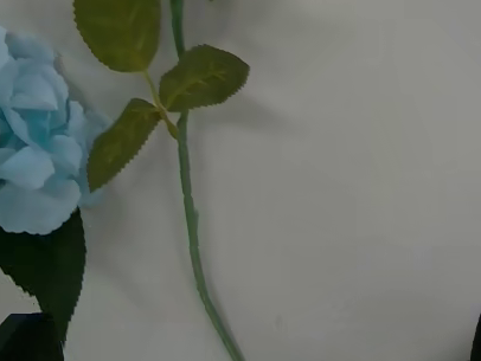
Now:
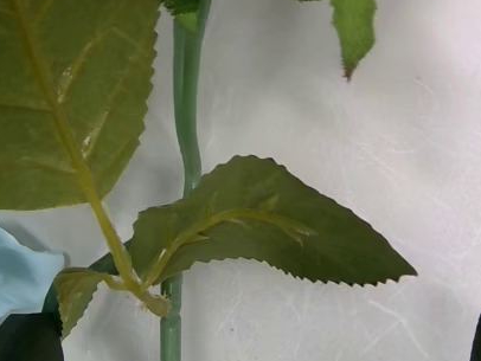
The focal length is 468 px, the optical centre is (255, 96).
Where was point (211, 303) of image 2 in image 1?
[205, 149]
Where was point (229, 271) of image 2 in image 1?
[212, 131]
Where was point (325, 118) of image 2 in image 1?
[248, 47]
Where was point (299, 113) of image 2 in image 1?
[235, 45]
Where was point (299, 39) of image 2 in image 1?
[230, 10]
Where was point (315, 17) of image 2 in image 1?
out of view
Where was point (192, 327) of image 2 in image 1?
[197, 164]
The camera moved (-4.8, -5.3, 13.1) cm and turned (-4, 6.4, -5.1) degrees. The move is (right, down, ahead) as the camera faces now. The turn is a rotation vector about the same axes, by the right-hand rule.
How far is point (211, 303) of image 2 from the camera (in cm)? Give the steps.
Same point in image 1: (205, 149)
Lens distortion: small
Without the rotation = (205, 149) rotated by (4, -6.4, 5.1) degrees = (149, 110)
Disparity in y = 110 - 303 = -193 px
Pixels from centre = 110 - 96 = 14 px
Depth = (focal length * move down - pixels from centre * move ahead) / disparity = (468 * (-5.3) - 14 * 13.1) / (-193) = (-2480.4 - 183.4) / (-193) = -2663.8 / (-193) = 13.8 cm
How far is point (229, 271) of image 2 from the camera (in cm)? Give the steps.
Same point in image 1: (212, 131)
Lens distortion: small
Without the rotation = (212, 131) rotated by (4, -6.4, 5.1) degrees = (157, 92)
Disparity in y = 92 - 271 = -179 px
Pixels from centre = 92 - 96 = -4 px
Depth = (focal length * move down - pixels from centre * move ahead) / disparity = (468 * (-5.3) - (-4) * 13.1) / (-179) = (-2480.4 - (-52.4)) / (-179) = -2428 / (-179) = 13.6 cm
